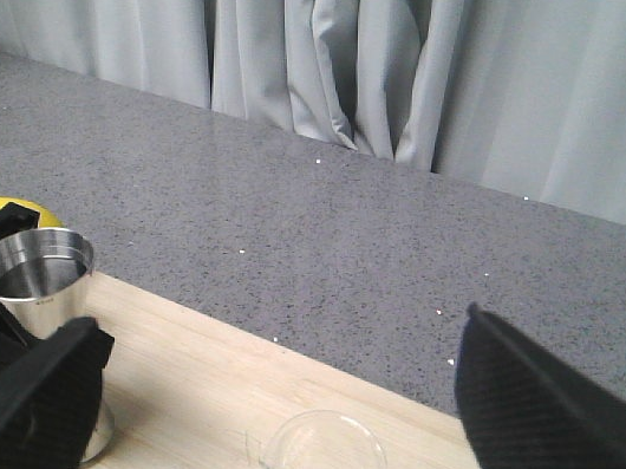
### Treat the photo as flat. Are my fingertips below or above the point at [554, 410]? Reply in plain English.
In the photo, the fingertips are above the point at [554, 410].

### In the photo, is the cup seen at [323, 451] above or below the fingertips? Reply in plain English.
In the photo, the cup seen at [323, 451] is below the fingertips.

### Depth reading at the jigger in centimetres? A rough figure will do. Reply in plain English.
Somewhere near 26 centimetres.

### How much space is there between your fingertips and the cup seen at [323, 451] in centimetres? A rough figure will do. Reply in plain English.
Looks like 22 centimetres.

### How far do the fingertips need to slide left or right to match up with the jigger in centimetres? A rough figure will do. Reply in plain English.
11 centimetres left or so.

